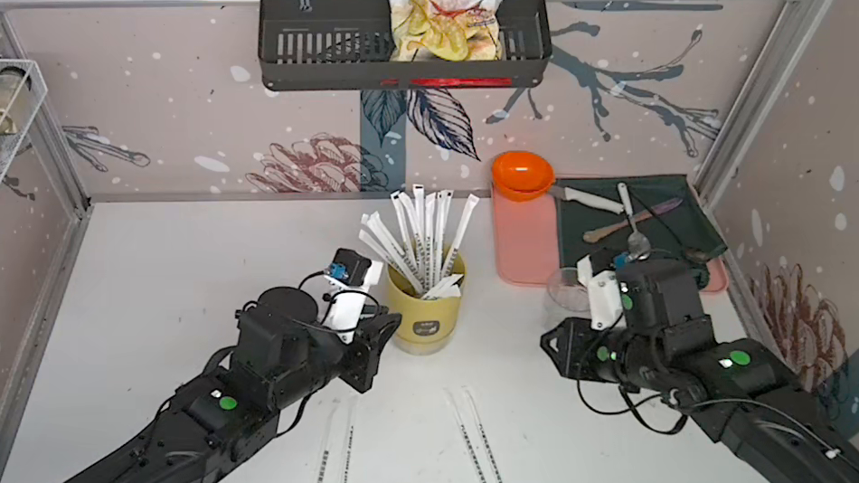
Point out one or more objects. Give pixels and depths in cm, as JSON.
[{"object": "white handle knife", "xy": [570, 193], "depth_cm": 121.7}, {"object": "pink tray", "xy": [526, 234], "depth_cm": 116.4}, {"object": "orange bowl", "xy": [516, 175], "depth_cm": 121.4}, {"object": "metal spoon", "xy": [639, 247], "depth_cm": 114.6}, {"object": "wooden spoon", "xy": [590, 238], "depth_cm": 115.2}]
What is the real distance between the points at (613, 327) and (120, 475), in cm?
49.9
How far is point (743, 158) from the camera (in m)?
1.162
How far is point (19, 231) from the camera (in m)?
1.091
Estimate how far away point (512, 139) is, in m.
1.214
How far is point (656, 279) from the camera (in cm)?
59.1
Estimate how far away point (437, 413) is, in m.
0.951
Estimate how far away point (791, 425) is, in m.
0.502
